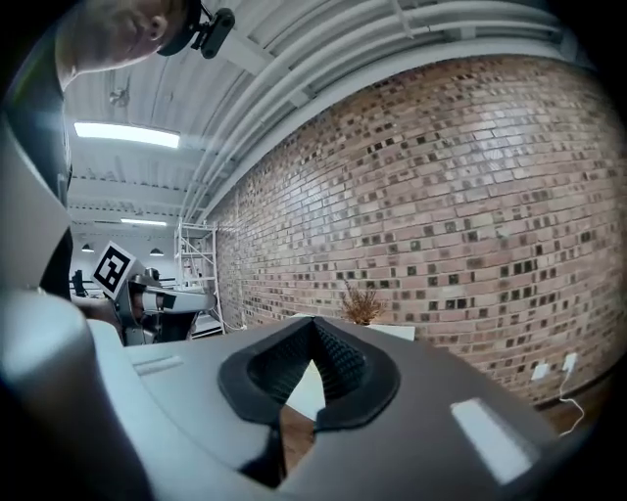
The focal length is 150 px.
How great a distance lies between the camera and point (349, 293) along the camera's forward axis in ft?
2.773

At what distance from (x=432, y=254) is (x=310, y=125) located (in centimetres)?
132.7

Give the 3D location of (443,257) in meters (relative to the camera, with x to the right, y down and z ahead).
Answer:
(0.593, 0.048, 0.556)

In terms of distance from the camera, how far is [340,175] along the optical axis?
896mm

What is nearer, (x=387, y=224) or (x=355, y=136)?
(x=387, y=224)

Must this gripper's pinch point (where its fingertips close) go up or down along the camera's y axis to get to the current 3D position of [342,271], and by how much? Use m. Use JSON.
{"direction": "down", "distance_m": 0.093}

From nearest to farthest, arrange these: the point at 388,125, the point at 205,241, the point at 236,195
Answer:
1. the point at 388,125
2. the point at 236,195
3. the point at 205,241

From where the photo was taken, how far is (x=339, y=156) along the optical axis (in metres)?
0.900

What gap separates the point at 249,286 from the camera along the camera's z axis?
1542mm

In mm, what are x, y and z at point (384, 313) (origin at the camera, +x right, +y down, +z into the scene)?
(376, 357, 715)

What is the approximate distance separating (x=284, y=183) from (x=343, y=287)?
3.208 feet

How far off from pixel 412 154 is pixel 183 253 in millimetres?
2883

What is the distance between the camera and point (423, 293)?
0.604 meters

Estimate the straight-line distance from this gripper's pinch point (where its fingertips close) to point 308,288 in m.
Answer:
0.961

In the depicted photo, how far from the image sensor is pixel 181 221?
181.8 centimetres

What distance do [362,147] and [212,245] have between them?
2705 millimetres

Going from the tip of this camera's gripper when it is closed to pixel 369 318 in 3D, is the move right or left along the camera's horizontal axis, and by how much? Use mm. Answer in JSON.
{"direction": "right", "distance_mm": 250}

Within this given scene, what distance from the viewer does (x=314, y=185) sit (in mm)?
1020

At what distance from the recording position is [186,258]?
1.979 metres

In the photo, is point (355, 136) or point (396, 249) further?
point (355, 136)

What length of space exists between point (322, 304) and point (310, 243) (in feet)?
1.420

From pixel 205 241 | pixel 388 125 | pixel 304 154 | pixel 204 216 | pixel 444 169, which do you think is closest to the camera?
pixel 444 169

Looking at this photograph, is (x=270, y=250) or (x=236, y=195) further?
(x=236, y=195)

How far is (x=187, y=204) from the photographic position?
252.0 centimetres

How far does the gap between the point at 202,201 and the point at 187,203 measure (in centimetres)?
39.2

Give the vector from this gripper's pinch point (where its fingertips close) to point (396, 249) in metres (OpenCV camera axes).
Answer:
(0.421, -0.045, 0.589)

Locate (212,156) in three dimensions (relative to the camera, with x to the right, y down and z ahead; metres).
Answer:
(-1.585, -1.418, 1.812)
